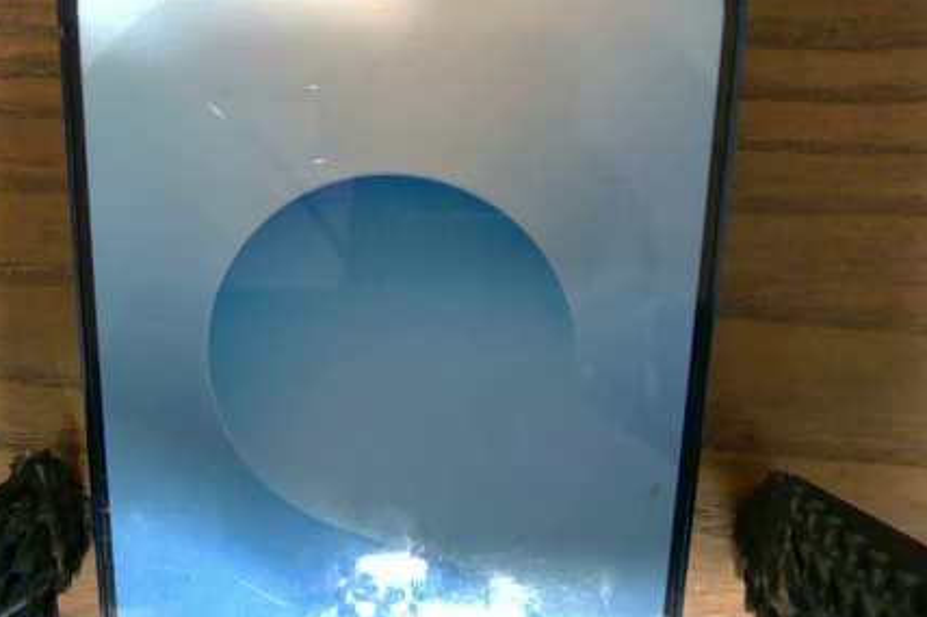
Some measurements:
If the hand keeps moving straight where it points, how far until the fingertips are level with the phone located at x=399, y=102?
Moving straight along its axis, the tool tip reaches the level of the phone located at x=399, y=102 after 0.009 m.
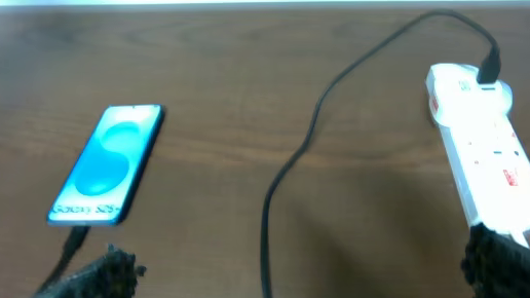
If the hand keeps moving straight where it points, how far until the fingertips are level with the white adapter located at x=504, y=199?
Moving straight along its axis, the tool tip reaches the level of the white adapter located at x=504, y=199 after 0.161 m.
